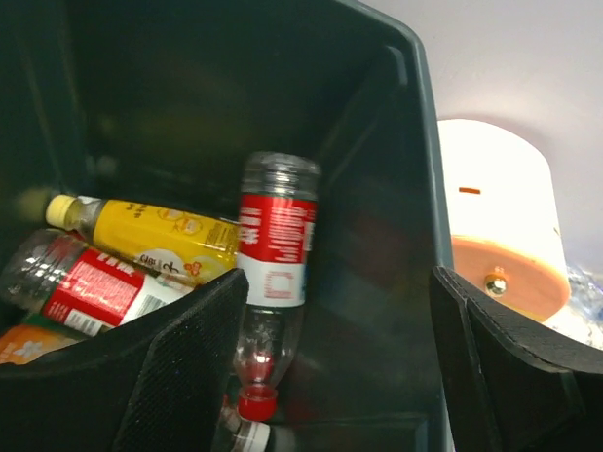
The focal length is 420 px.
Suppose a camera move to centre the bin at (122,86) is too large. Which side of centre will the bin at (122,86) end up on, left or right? right
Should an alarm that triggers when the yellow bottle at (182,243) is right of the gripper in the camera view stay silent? yes
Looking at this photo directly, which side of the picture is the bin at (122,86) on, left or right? left
